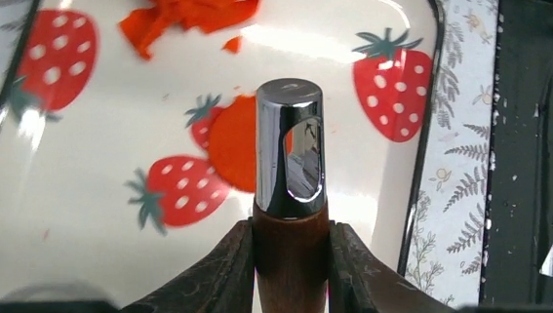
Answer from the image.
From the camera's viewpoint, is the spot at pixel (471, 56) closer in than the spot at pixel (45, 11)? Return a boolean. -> False
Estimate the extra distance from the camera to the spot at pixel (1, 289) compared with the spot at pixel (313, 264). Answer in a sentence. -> The spot at pixel (1, 289) sits deeper in the scene than the spot at pixel (313, 264), by 12.0 cm.
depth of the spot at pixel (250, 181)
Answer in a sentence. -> Seen from the camera, the spot at pixel (250, 181) lies at a depth of 27.7 cm.
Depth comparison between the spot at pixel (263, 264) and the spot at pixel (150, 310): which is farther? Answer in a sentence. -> Between the spot at pixel (150, 310) and the spot at pixel (263, 264), the one that lies farther from the camera is the spot at pixel (263, 264).
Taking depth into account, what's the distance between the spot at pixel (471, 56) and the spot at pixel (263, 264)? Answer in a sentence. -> As the crow flies, the spot at pixel (471, 56) to the spot at pixel (263, 264) is 27.3 cm.
